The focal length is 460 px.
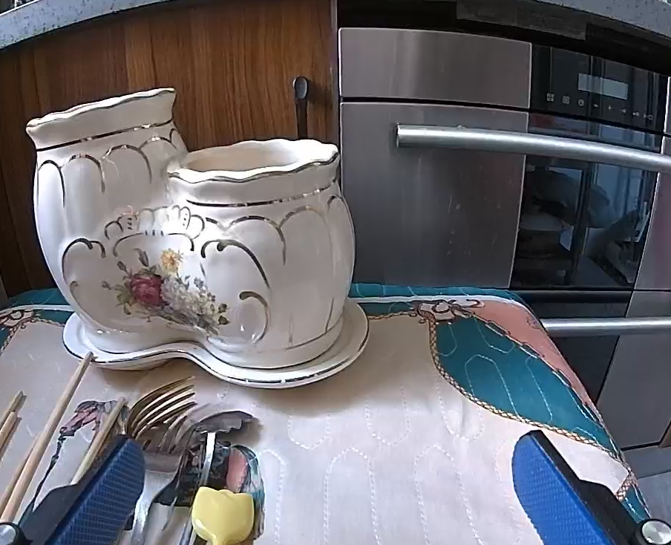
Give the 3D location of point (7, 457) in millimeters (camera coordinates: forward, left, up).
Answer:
(176, 169, -91)

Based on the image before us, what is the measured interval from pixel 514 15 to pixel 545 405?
0.49 m

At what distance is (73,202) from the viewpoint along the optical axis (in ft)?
0.61

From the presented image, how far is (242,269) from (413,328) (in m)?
0.14

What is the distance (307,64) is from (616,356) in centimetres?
55.3

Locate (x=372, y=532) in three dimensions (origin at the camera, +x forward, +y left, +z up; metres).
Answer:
(0.152, -0.015, -0.097)

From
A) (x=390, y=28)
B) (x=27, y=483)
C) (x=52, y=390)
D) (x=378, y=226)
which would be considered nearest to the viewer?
(x=27, y=483)

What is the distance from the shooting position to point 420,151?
45.5 centimetres

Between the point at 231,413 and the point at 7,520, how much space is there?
126mm

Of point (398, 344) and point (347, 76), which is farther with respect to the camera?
point (347, 76)

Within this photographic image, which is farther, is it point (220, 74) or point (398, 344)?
point (220, 74)

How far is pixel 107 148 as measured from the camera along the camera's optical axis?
0.19m

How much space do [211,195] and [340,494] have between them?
0.438 ft

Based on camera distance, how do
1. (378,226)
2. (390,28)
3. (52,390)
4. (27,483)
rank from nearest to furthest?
1. (27,483)
2. (52,390)
3. (390,28)
4. (378,226)

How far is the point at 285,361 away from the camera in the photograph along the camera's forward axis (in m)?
0.22

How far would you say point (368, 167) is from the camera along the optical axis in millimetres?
465

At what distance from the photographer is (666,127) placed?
0.43 meters

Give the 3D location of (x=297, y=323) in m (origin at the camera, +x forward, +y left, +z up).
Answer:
(0.208, 0.017, -0.023)

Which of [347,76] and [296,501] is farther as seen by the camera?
[347,76]

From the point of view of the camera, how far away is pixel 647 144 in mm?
440

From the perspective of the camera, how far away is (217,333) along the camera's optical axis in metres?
0.21

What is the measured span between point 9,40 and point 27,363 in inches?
14.80

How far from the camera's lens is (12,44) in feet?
1.21
